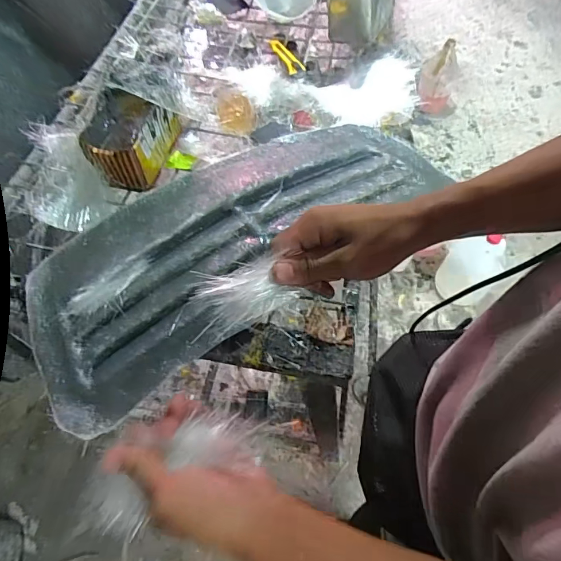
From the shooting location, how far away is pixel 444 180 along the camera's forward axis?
0.689 metres

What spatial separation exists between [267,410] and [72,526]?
0.650m

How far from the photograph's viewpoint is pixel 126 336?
522 millimetres

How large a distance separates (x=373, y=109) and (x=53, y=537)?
1.378 m

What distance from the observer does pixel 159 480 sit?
0.312 meters

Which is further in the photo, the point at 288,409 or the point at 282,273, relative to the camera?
the point at 288,409

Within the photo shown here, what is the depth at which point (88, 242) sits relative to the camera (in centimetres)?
59.3

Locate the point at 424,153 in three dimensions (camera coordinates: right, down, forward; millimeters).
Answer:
(597, -528, 1718)

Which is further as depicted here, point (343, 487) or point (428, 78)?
point (428, 78)

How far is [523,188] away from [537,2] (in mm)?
2539

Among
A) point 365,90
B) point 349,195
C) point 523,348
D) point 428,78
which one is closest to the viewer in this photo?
point 523,348

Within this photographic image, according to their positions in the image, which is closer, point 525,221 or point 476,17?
point 525,221

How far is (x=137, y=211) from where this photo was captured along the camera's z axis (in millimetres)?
622

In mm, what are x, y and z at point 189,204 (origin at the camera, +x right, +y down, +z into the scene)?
(-137, -114, 620)

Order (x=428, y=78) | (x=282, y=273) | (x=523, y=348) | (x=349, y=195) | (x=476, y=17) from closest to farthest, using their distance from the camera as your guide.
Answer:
(x=523, y=348) < (x=282, y=273) < (x=349, y=195) < (x=428, y=78) < (x=476, y=17)

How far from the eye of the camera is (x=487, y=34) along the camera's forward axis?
2.051 m

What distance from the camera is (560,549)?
214 millimetres

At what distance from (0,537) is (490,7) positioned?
2.927 metres

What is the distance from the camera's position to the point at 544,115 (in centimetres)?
178.7

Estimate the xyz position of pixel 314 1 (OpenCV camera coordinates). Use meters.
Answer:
(0.078, -0.642, 0.950)

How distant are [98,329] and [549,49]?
2.415m

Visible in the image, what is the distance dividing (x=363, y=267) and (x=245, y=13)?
0.918m

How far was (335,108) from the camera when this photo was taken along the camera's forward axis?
2.639 feet
